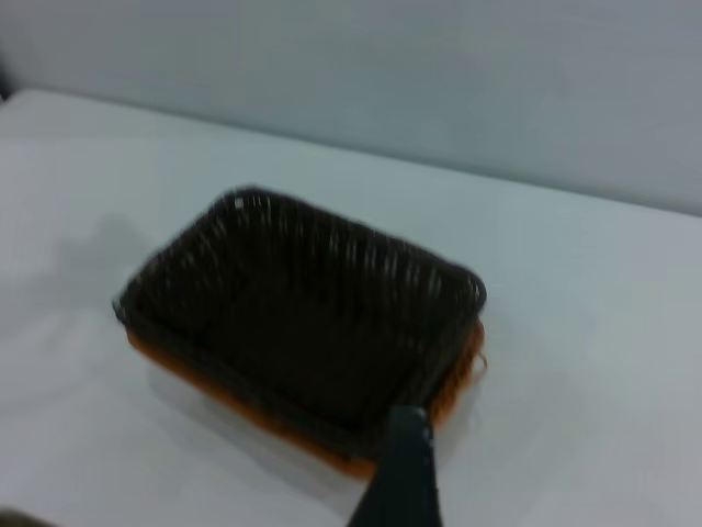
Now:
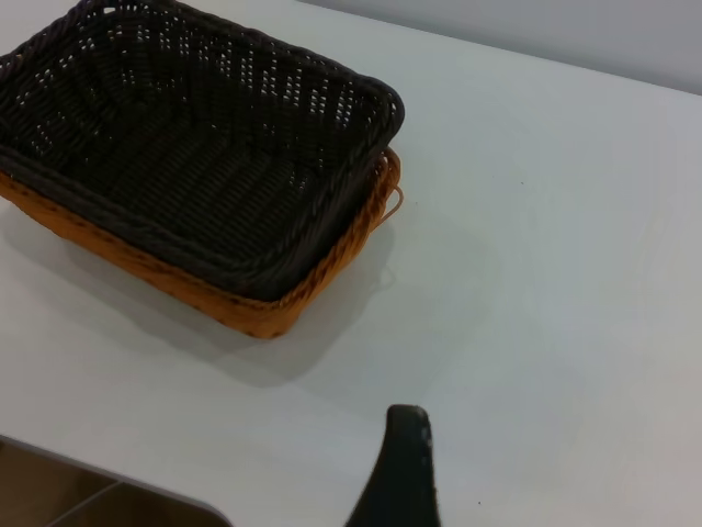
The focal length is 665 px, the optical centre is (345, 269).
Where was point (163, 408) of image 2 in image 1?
out of view
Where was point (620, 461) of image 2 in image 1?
out of view
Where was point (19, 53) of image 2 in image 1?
[170, 246]
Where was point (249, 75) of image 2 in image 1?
[353, 257]
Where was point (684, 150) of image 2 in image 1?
out of view
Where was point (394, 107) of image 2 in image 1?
[477, 289]
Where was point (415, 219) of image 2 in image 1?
[500, 369]
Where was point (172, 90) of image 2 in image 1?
[288, 262]
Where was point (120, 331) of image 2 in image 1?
[246, 477]
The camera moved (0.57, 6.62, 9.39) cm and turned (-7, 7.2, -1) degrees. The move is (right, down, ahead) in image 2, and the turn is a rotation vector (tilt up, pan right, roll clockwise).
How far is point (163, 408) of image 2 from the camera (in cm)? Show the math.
In image 1: out of view, so can't triangulate
Depth ~ 49.7 cm
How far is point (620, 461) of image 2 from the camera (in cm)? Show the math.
In image 1: out of view, so can't triangulate
Depth ~ 49.0 cm
